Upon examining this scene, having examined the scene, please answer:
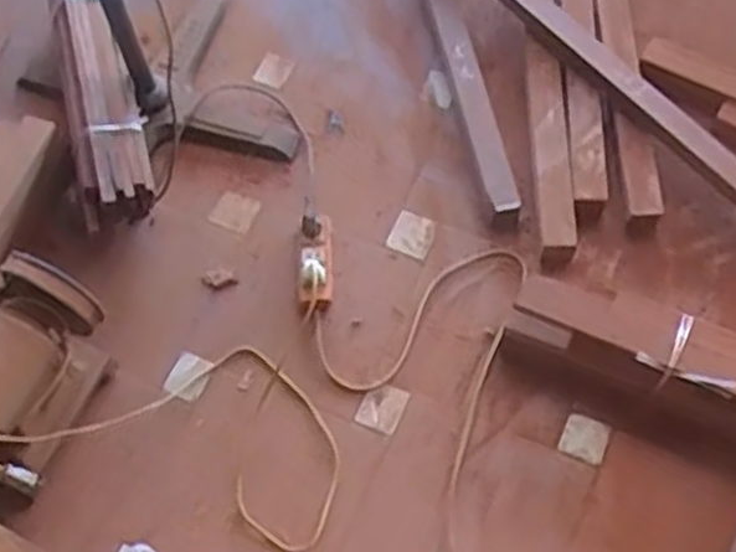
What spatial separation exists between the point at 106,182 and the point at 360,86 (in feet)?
1.749

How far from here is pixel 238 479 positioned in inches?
57.00

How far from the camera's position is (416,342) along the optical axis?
1.544 m

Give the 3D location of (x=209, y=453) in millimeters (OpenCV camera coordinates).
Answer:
(-245, 274, 1466)

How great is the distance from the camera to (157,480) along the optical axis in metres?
1.441

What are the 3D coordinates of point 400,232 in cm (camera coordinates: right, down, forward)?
(5.5, -7.5, 163.1)

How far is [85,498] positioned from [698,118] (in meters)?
1.205

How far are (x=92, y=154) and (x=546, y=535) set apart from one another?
3.109 feet

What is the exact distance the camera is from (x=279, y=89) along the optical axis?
1767 mm

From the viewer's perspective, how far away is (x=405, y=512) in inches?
56.41

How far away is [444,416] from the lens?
1496mm

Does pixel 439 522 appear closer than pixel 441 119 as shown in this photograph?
Yes

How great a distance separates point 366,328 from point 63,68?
721 mm

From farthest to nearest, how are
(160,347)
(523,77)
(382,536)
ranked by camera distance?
(523,77)
(160,347)
(382,536)

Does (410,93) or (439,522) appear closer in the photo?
(439,522)

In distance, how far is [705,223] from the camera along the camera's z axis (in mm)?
1621

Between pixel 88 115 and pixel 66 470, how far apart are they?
577 millimetres

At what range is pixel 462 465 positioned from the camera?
1.460 m

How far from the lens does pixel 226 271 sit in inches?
64.21

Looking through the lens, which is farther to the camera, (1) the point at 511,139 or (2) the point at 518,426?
(1) the point at 511,139

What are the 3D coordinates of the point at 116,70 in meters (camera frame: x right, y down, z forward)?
(-0.433, -0.354, 1.620)

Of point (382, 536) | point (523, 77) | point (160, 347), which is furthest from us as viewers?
point (523, 77)

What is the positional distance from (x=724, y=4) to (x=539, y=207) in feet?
2.038
